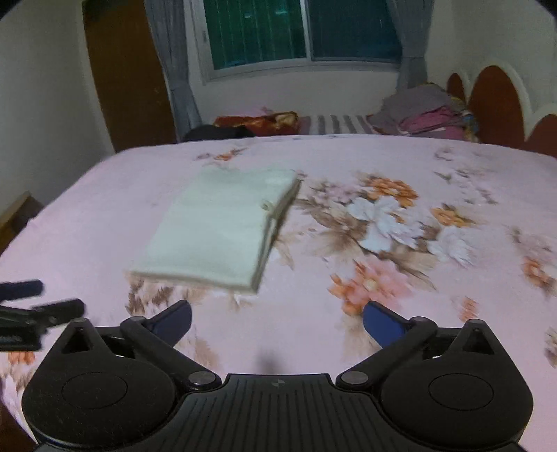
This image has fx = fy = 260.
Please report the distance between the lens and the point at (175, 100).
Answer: 1.747 m.
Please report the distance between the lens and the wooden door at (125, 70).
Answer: 1.637 m.
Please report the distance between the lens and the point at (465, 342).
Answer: 0.063 m.
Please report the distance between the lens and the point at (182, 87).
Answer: 1.702 m.
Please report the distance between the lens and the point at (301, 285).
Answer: 0.251 m.
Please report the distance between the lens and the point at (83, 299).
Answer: 0.248 m.
